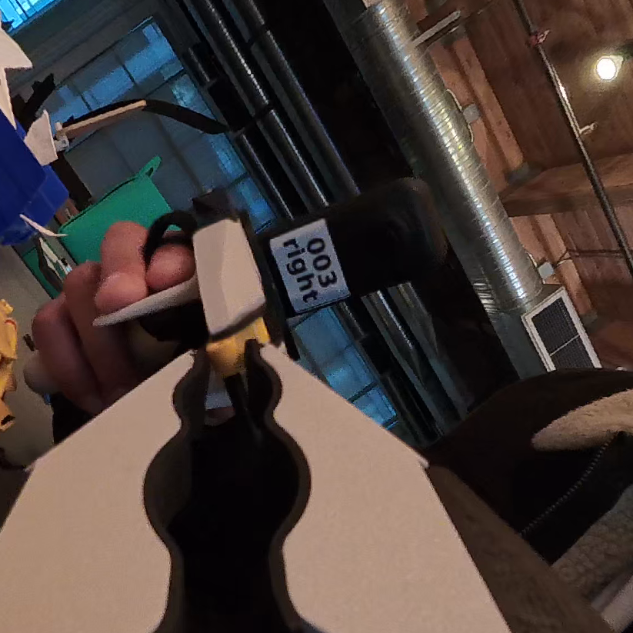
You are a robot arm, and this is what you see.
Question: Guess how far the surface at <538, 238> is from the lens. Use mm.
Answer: Depth: 4938 mm.

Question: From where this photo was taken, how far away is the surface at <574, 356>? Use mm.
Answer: 4353 mm from the camera.

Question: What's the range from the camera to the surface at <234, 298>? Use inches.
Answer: The depth is 6.6 in.

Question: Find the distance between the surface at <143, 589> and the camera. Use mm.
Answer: Depth: 69 mm.

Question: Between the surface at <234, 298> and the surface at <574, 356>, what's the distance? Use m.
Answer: That's roughly 4.517 m.

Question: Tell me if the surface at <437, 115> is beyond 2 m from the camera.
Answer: Yes

